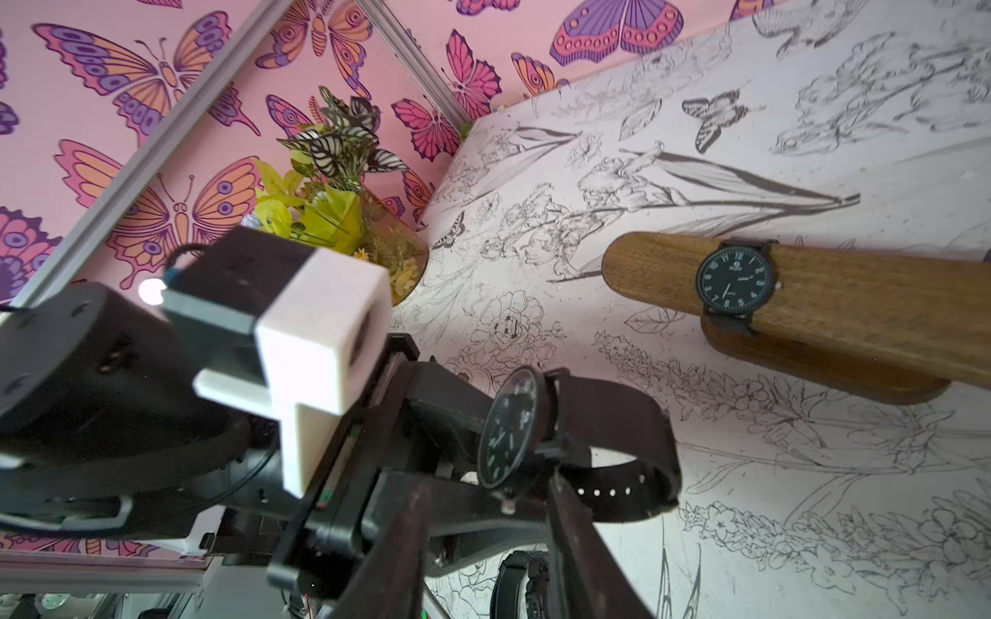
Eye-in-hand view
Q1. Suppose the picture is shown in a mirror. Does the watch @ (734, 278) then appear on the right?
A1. No

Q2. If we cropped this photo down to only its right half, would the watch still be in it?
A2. Yes

